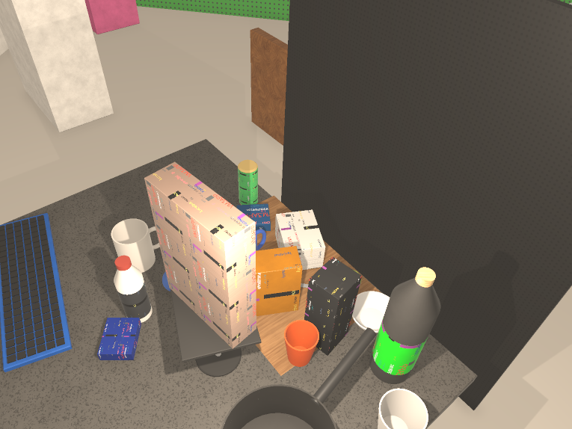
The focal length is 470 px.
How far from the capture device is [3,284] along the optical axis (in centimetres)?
109.3

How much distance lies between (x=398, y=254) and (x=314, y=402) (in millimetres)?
838

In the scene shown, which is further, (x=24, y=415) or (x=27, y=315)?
(x=27, y=315)

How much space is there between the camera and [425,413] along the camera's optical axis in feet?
2.79

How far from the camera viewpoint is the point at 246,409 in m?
0.86

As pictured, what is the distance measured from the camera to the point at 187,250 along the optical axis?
0.74 meters

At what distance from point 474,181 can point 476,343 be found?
1.848ft

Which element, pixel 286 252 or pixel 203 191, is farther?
pixel 286 252

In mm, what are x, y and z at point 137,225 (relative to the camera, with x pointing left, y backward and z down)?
(361, -1146, 26)

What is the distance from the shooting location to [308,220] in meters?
1.19

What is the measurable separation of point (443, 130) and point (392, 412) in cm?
70.0

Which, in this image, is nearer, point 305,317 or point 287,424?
point 287,424

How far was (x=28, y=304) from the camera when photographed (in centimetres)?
105.8

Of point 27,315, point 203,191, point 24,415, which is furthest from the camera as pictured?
point 27,315

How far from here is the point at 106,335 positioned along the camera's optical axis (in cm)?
100.0

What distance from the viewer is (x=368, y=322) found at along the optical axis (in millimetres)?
1074

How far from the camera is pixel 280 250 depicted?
1.01 m

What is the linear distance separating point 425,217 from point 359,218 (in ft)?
0.99

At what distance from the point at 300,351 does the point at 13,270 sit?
717 millimetres

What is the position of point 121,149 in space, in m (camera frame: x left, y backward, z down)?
(0.899, -2.588, -0.357)

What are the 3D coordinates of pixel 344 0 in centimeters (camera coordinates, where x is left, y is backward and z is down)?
(-15.8, -129.0, -58.1)

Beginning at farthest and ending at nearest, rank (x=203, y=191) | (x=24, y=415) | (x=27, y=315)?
(x=27, y=315), (x=24, y=415), (x=203, y=191)

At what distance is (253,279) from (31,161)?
7.207 feet
